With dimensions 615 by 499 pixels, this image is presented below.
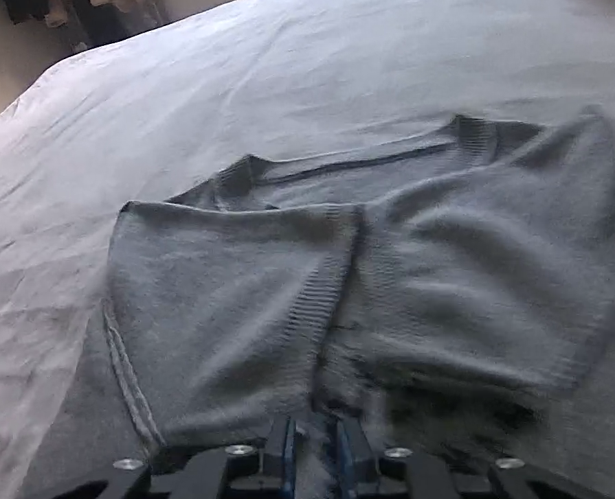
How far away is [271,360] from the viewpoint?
0.717 feet

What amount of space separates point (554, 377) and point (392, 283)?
8.9 cm

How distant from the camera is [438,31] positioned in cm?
53.2

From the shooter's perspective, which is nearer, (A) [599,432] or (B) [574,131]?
(A) [599,432]

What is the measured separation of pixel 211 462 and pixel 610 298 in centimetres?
17.2

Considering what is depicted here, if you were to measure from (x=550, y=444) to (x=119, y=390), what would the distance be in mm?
196

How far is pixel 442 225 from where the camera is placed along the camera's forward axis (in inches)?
9.84

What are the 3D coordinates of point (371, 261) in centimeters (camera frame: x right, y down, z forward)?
(3.1, 0.6, 24.9)

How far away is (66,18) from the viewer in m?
1.961

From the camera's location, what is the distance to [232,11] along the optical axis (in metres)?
1.111

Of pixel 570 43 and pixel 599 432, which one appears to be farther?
pixel 570 43

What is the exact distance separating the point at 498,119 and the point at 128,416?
30.0 cm

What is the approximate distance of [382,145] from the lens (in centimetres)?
35.1

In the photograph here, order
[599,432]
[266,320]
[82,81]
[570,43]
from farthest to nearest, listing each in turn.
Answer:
[82,81] → [570,43] → [266,320] → [599,432]

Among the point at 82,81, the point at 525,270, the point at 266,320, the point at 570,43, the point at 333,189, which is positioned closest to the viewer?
the point at 525,270

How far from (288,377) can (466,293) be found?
0.084 m

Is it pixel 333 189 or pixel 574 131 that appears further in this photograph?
pixel 333 189

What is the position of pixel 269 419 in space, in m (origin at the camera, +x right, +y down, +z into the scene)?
(-0.015, 0.068, 0.196)

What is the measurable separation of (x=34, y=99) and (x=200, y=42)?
0.608m

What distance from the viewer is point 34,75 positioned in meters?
2.017

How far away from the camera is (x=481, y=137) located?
312mm

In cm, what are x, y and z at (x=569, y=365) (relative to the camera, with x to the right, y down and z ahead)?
(9.7, 4.1, 16.7)

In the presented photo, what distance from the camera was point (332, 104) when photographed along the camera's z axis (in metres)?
0.442
